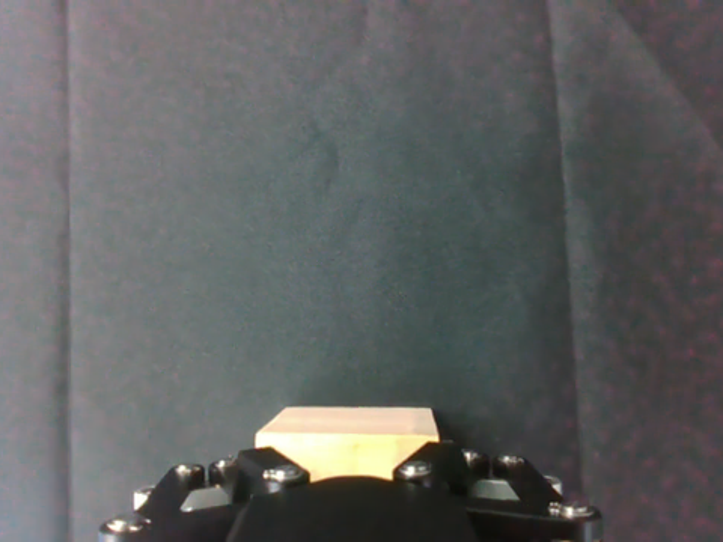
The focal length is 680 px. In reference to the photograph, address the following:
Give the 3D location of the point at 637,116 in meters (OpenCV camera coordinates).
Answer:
(0.114, -0.064, 0.282)

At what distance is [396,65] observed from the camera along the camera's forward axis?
291 millimetres

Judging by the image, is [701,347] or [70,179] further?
[70,179]

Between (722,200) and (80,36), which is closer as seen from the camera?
(722,200)

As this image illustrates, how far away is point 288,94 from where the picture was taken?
0.294 metres

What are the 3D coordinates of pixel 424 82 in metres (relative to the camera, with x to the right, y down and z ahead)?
(0.027, -0.081, 0.290)

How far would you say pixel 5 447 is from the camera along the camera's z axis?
295 millimetres

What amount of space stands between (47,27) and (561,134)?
0.230 metres

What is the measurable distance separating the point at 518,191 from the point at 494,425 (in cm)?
9.7

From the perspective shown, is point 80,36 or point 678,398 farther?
point 80,36

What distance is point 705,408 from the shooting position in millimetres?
274

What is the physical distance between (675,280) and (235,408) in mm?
189

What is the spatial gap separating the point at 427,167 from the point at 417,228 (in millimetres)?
26

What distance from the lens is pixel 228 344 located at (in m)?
0.290

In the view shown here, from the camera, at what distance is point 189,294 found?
29.2 centimetres

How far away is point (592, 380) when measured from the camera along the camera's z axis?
0.277m

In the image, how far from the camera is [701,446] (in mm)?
273

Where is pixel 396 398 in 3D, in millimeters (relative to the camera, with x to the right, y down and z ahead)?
(15, 53, 283)

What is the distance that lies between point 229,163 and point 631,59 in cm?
17.5

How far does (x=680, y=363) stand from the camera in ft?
0.903

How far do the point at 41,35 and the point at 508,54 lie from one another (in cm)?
20.6
